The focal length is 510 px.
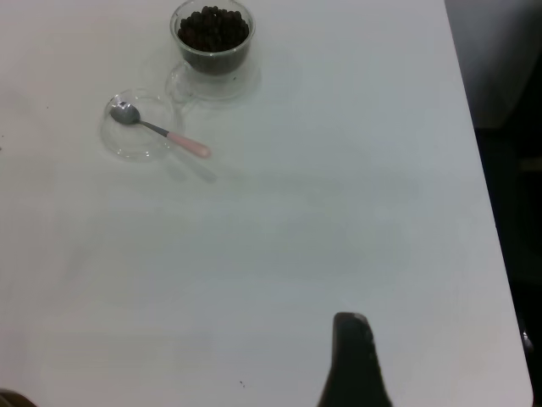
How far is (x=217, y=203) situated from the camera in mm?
511

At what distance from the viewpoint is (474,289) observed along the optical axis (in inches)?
18.89

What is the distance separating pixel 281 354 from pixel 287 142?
0.731 feet

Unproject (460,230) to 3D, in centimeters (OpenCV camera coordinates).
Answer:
(19.0, 2.1, 50.8)

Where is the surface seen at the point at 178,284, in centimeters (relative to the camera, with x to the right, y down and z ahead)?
(-8.0, 6.9, 47.0)

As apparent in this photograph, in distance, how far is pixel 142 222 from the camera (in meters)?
0.497

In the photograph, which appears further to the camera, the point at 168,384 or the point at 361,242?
the point at 361,242

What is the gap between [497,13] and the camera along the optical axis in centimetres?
93.7

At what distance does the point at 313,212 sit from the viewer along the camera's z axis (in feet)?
1.675

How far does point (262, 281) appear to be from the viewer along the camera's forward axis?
0.475m

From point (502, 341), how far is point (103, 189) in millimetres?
397

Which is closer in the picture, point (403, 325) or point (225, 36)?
point (403, 325)

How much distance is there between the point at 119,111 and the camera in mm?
553

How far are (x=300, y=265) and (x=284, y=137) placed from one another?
147 millimetres

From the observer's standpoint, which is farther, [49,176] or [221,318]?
[49,176]

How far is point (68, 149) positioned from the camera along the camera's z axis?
0.532m

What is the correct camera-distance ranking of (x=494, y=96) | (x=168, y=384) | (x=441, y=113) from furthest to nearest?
1. (x=494, y=96)
2. (x=441, y=113)
3. (x=168, y=384)

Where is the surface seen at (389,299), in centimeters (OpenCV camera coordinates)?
(11.2, 8.3, 47.1)

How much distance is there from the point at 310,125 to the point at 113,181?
214 mm

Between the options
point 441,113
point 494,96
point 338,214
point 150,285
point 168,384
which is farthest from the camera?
point 494,96

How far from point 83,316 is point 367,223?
0.908 ft

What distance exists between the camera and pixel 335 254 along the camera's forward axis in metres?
0.490

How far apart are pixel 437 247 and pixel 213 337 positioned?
0.228 metres
